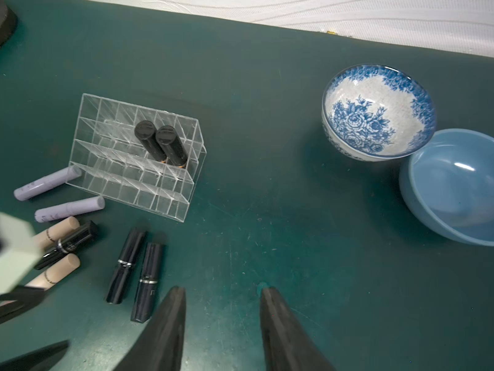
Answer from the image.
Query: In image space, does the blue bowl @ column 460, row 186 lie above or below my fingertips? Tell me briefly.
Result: The blue bowl @ column 460, row 186 appears above the fingertips in the photo.
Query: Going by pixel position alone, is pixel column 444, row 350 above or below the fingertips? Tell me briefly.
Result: Pixel column 444, row 350 appears below the fingertips in the 2D image.
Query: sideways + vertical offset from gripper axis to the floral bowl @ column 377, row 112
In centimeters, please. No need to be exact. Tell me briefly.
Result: It's 21 cm to the right and 4 cm up.
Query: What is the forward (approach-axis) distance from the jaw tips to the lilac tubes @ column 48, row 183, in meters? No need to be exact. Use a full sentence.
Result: The forward offset of the lilac tubes @ column 48, row 183 from the gripper's fingertips along the gripper's pointing direction is 0.19 m.
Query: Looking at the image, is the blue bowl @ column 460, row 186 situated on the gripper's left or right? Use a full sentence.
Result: To reach the blue bowl @ column 460, row 186, the hand has to go right.
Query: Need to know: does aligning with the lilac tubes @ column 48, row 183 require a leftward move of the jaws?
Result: Yep.
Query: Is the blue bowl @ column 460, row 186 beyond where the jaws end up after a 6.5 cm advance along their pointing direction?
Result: Yep.
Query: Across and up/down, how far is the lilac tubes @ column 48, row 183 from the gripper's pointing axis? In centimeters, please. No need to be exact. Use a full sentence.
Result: Move the gripper 23 cm to the left and 4 cm down.
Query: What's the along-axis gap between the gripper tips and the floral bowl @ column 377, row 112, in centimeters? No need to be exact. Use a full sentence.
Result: Along the gripper's pointing direction, the floral bowl @ column 377, row 112 lies ahead of the fingertips by 22 cm.
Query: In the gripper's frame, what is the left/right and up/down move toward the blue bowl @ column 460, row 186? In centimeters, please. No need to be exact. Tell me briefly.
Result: Move 29 cm to the right and 3 cm down.
